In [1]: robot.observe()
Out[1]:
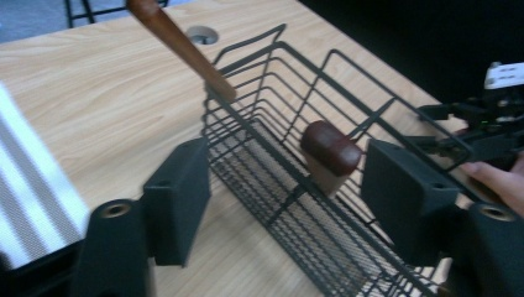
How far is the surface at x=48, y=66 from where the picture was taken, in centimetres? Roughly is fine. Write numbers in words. Thirty-one centimetres
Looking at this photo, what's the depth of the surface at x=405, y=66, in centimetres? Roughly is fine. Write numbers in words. One hundred seventeen centimetres
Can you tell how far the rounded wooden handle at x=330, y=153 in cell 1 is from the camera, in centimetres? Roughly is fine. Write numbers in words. Seven centimetres
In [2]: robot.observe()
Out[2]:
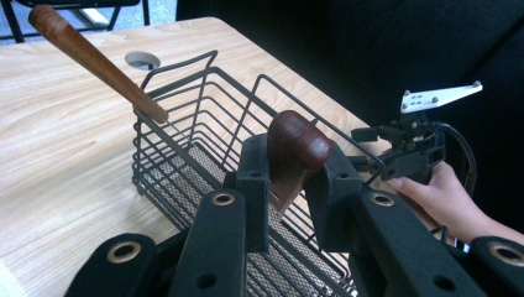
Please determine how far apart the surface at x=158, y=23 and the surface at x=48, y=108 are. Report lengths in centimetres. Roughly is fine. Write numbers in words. One hundred fifty-nine centimetres
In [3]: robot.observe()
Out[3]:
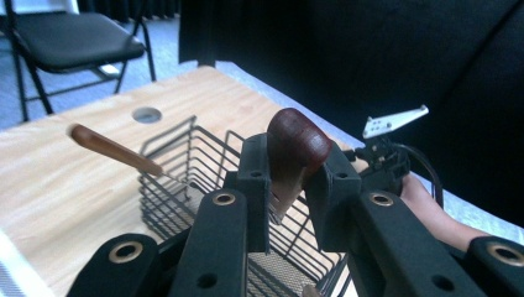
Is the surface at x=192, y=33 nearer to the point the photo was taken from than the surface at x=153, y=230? No
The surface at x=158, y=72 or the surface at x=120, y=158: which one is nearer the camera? The surface at x=120, y=158
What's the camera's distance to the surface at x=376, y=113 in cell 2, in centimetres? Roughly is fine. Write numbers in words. One hundred twenty-three centimetres
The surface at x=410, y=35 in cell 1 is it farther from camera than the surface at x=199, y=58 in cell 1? Yes
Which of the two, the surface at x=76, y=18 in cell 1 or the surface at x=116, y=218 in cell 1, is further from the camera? The surface at x=76, y=18 in cell 1
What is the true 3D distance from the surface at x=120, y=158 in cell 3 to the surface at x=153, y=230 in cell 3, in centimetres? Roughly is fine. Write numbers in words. Sixteen centimetres
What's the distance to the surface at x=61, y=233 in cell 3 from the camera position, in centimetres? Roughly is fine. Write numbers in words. Thirty centimetres
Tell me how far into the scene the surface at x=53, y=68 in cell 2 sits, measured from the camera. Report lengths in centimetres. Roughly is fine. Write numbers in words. Thirty-four centimetres
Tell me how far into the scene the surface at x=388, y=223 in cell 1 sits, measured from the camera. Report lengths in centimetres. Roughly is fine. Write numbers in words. Nine centimetres
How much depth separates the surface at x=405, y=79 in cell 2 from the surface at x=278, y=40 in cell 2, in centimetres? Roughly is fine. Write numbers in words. Thirty-one centimetres
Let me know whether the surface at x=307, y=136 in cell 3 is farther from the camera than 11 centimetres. No
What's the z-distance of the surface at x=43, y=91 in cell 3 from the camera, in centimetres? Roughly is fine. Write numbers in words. Eighty-eight centimetres
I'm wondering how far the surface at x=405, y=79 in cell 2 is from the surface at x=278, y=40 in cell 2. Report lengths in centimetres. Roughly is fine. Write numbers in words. Sixty-six centimetres
